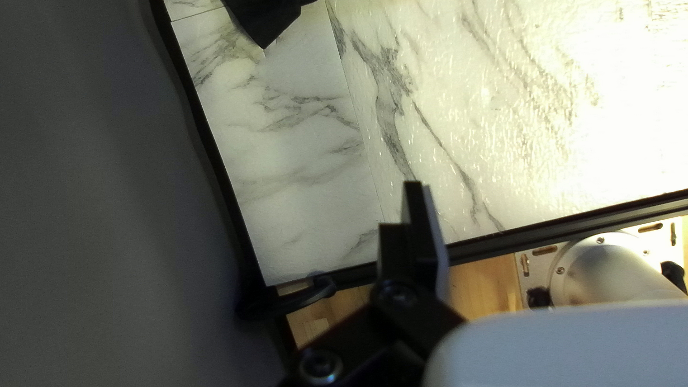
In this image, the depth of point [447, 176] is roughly 21.3in.
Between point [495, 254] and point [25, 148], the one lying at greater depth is point [495, 254].
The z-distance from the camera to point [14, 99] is 12.8in.
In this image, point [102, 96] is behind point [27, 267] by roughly 4.0in.
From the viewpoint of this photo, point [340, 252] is 22.7in away.
